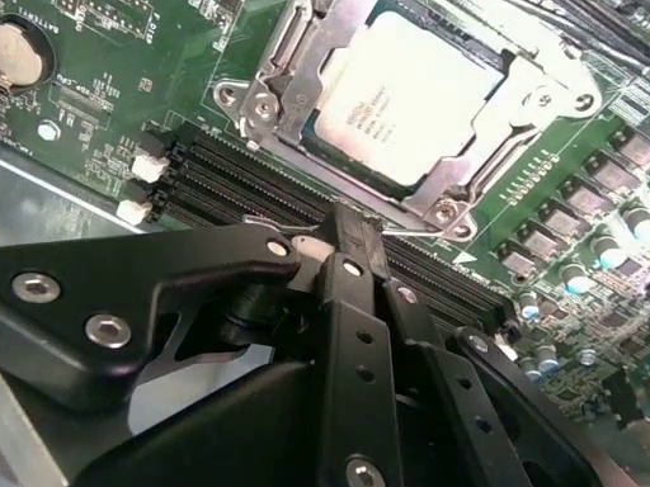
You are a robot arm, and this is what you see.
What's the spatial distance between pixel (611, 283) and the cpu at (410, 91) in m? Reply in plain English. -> roughly 0.110 metres
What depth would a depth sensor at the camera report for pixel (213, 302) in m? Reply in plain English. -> Roughly 0.105 metres.
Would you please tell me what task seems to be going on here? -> The gripper seems to be working on the metal lever of a processor socket.
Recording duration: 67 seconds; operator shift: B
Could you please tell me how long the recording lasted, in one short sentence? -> The recording lasted 67 seconds.
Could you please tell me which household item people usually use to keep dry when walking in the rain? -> An umbrella
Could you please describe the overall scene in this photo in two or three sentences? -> A black mechanical gripper reaches over a green computer motherboard. Near the top, a processor sits in a metal socket frame, with a row of long black memory slots beside it. A coin battery is at the upper left, and small electronic components line the right side.
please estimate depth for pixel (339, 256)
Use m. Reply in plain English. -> Approximately 0.124 metres.
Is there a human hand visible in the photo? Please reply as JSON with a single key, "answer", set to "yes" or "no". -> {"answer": "no"}
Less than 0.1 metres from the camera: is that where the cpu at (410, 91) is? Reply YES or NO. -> NO
